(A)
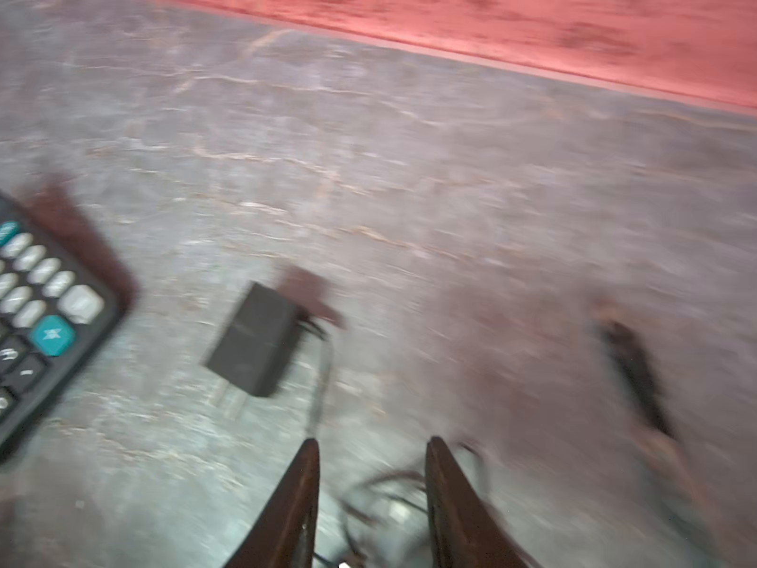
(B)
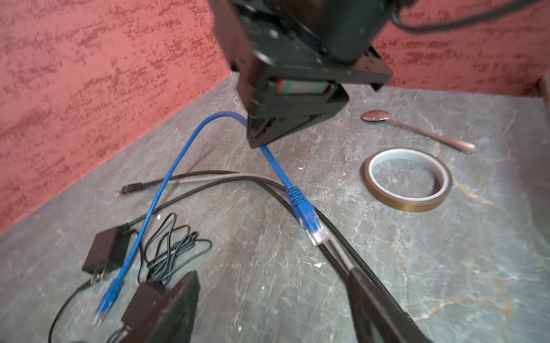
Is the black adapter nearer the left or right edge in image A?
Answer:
Left
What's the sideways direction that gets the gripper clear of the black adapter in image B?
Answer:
Right
